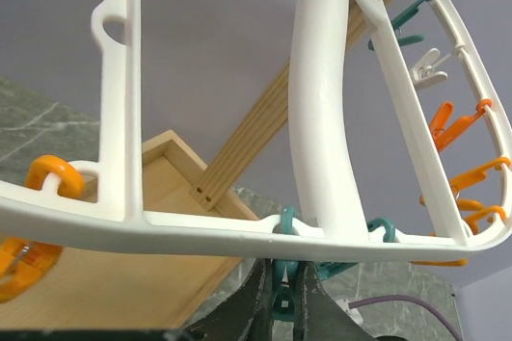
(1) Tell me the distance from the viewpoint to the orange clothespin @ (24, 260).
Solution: 100 mm.
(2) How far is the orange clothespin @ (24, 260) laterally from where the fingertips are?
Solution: Left 69 mm.
